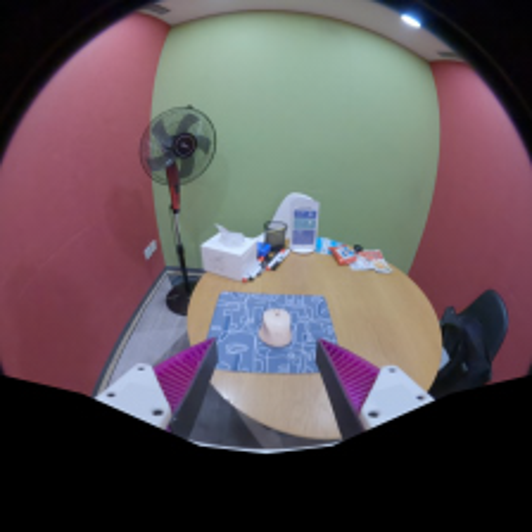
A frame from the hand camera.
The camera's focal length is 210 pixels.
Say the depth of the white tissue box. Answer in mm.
620 millimetres
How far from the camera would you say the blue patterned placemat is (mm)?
505 millimetres
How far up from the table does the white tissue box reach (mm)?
94 millimetres
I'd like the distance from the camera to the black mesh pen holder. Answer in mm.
763 millimetres
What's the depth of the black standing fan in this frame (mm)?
823 millimetres
